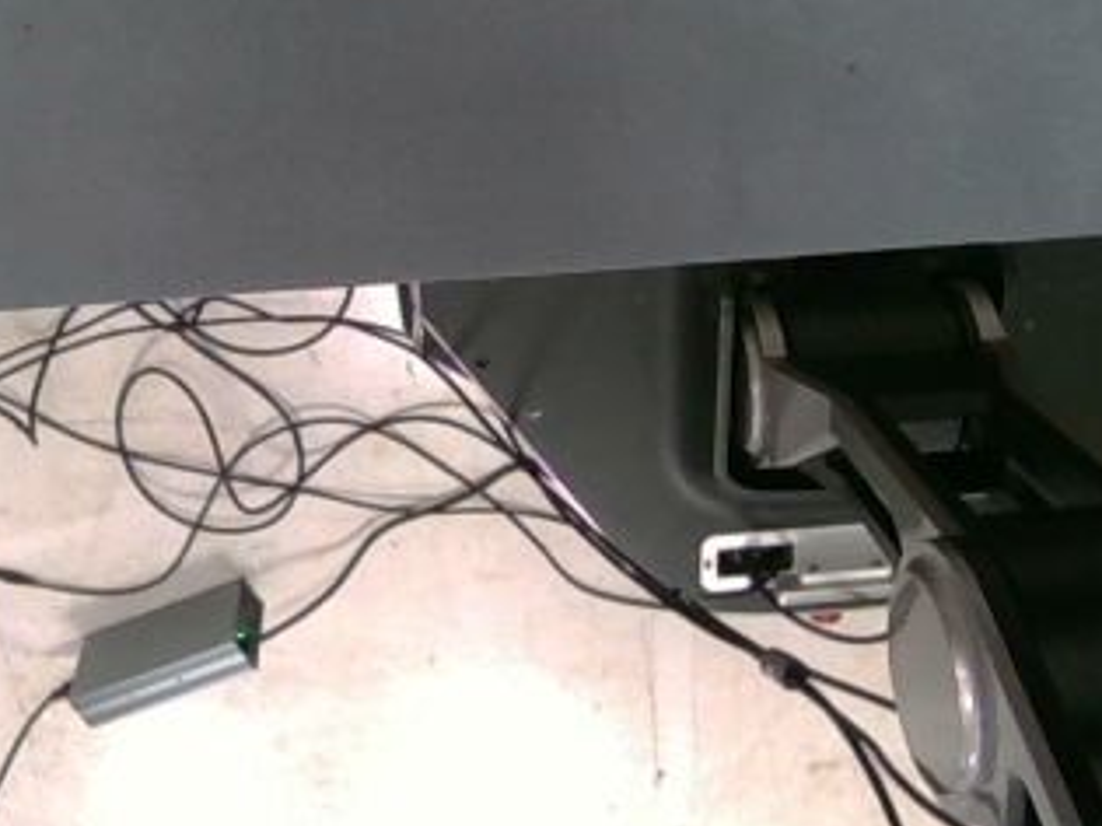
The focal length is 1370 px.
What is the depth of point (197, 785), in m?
1.662
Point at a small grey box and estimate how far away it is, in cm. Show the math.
Position in the image: (162, 652)
Opposite edges: (69, 690), (262, 616)
Span in pixels = √((262 − 69)² + (690 − 616)²) = 207 px
Real span ≈ 22.4 cm
Depth = focal length × real span ÷ span in pixels = 1370 × 22.4 ÷ 207 = 148.3 cm
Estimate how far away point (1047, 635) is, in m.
0.539
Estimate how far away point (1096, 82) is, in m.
0.265
